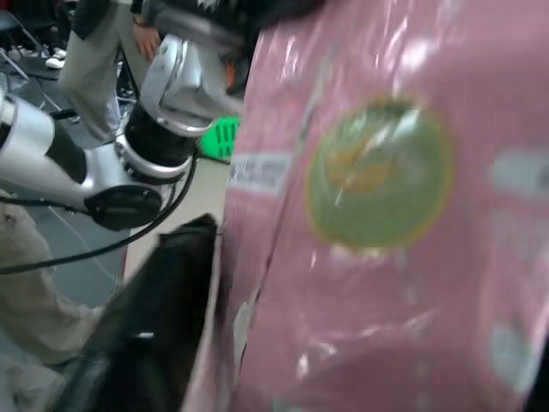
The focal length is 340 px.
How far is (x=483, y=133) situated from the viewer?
0.05 meters

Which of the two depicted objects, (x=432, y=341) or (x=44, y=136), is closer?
(x=432, y=341)

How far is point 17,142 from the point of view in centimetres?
24.8

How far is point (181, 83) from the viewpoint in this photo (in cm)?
21.7

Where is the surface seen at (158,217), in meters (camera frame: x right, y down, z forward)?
(-0.110, 0.010, 0.329)

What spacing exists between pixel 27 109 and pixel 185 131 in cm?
12.4

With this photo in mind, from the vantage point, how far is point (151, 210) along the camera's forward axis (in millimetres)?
304

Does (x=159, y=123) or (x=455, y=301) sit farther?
(x=159, y=123)

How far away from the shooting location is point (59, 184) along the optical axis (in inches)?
10.91

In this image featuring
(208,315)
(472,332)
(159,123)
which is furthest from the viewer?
(159,123)

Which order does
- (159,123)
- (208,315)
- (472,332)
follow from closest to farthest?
(472,332)
(208,315)
(159,123)

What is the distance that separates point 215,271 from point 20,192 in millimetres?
271

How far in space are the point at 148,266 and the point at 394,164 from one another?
53 mm

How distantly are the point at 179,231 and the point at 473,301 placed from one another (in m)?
0.06

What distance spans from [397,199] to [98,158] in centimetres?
28.6

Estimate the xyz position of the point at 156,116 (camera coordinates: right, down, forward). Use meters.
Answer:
(-0.084, -0.067, 0.247)

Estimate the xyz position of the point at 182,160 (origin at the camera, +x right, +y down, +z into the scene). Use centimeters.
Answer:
(-7.6, -3.9, 28.7)

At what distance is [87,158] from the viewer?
0.29 m

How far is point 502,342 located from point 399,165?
0.03m

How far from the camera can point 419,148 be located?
0.192 feet

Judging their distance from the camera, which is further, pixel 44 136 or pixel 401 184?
pixel 44 136

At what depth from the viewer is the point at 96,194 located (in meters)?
0.29

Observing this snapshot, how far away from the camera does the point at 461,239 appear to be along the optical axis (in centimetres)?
5.4
